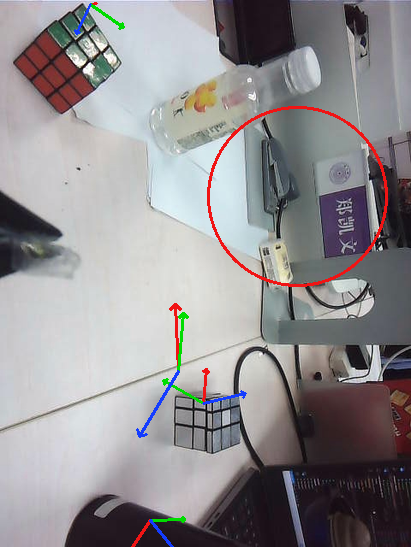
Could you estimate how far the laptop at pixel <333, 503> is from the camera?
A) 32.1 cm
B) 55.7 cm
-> B)
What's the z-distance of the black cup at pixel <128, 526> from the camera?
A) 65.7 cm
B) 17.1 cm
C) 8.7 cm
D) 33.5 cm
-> D)
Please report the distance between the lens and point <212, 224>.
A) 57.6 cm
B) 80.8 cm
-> A)
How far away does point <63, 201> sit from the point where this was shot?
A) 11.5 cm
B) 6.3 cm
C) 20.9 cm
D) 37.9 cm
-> D)
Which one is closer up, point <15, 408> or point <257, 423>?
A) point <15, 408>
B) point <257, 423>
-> A)
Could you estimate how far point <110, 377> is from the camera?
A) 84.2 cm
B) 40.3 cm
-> B)
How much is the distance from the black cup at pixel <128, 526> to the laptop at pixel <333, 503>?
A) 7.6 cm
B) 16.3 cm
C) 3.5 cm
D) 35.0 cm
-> D)
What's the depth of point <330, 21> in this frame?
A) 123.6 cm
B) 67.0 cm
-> B)
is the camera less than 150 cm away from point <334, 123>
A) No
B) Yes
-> B)
